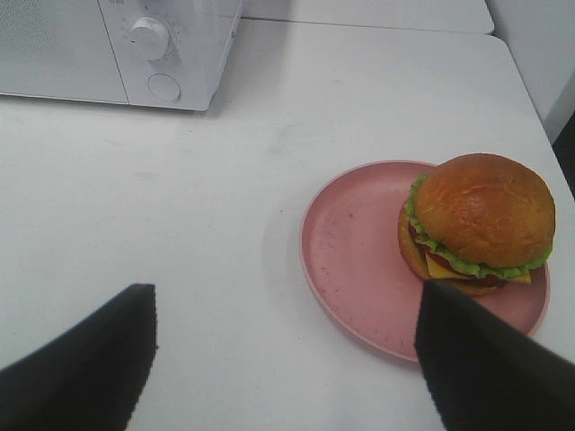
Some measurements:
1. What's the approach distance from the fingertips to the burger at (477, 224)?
approximately 0.208 m
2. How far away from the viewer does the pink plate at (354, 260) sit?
approximately 0.408 m
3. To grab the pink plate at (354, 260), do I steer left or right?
right
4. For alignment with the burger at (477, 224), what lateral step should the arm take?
0.148 m to the right
